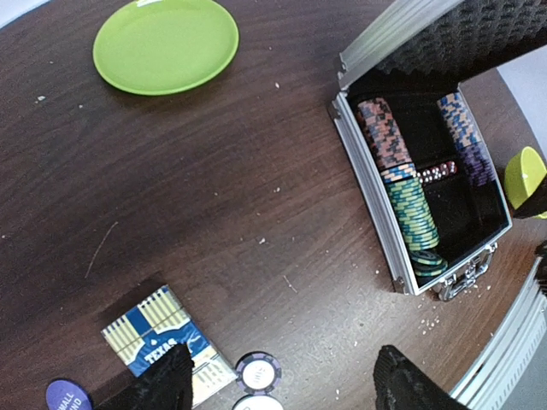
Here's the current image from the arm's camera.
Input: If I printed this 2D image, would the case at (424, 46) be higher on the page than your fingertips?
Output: yes
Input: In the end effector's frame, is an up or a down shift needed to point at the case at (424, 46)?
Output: up
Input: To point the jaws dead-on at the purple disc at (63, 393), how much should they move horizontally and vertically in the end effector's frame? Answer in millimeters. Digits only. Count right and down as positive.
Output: [-189, 123]
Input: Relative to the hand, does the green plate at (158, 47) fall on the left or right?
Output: left
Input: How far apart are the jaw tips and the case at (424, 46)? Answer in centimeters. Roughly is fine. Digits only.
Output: 27
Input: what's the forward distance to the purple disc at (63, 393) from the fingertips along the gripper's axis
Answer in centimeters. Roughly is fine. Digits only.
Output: 2
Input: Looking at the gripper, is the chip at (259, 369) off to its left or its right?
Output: left
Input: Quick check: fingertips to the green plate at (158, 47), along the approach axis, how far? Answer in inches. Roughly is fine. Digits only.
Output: 9
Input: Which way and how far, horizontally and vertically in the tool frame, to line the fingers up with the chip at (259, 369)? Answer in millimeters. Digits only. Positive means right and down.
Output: [-20, 123]
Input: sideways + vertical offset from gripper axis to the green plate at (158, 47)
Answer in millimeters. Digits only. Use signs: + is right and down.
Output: [-130, -142]
